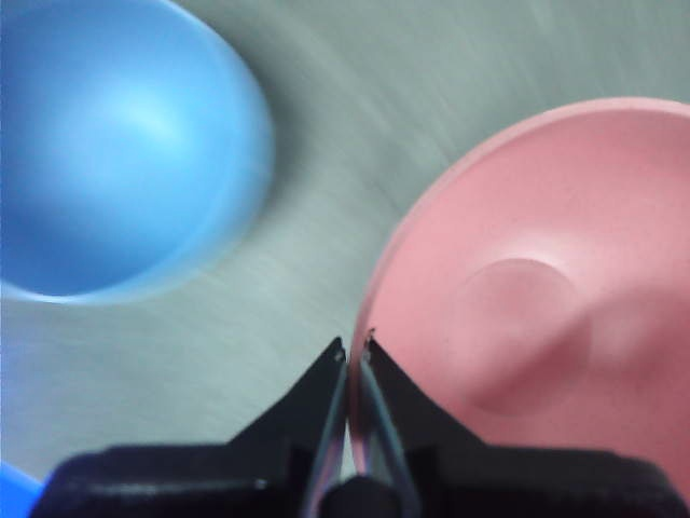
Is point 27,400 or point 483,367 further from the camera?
point 27,400

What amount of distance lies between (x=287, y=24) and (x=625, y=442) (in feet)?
0.96

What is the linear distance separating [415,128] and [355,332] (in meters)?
0.24

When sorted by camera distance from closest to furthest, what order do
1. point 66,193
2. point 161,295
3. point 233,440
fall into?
point 233,440
point 66,193
point 161,295

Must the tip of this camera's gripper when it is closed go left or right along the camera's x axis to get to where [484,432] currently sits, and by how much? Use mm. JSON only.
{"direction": "right", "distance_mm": 45}

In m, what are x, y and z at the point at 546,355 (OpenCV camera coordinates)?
(0.070, 0.036, 0.178)

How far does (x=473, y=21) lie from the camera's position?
1.147 feet

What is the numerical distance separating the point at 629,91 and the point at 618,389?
0.978ft

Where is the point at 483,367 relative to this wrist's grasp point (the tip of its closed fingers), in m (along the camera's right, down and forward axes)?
(0.047, 0.014, 0.042)

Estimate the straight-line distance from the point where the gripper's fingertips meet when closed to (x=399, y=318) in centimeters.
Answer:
2.4

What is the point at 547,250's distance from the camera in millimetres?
174

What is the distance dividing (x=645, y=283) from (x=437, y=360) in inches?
3.03

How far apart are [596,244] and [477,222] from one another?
0.148 ft

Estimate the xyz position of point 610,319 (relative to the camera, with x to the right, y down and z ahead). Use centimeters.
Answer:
(9.3, 2.3, 17.6)

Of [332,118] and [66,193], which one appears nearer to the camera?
[66,193]

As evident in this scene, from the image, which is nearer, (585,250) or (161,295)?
(585,250)

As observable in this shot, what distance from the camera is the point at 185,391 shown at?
0.960 feet

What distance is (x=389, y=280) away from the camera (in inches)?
5.59

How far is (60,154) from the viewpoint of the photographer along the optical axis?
0.27 m

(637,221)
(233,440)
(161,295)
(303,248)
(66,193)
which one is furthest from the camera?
(303,248)

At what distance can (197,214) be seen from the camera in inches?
11.12

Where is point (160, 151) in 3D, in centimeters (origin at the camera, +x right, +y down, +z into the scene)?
(-11.3, -6.2, 28.4)

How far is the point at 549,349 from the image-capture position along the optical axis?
0.18 meters

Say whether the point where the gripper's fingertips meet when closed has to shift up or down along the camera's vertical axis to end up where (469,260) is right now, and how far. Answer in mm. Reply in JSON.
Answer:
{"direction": "up", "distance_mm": 25}

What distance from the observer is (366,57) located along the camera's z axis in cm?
32.7

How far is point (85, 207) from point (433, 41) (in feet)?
0.81

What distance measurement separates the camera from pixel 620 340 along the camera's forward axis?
17.5 centimetres
